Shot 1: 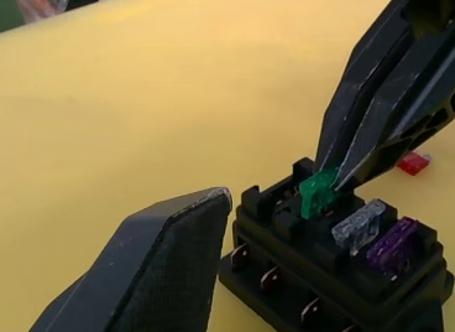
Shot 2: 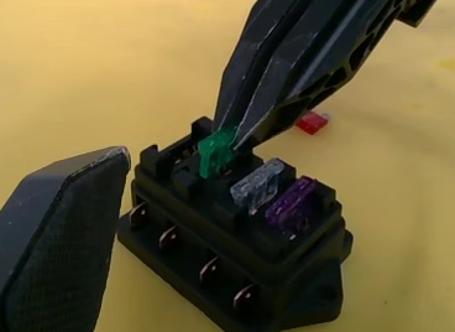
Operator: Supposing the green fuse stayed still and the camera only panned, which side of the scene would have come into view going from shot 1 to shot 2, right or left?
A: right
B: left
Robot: A
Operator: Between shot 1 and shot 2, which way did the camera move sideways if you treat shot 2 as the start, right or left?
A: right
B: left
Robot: B
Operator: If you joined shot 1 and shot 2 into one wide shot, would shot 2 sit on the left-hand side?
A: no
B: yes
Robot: A
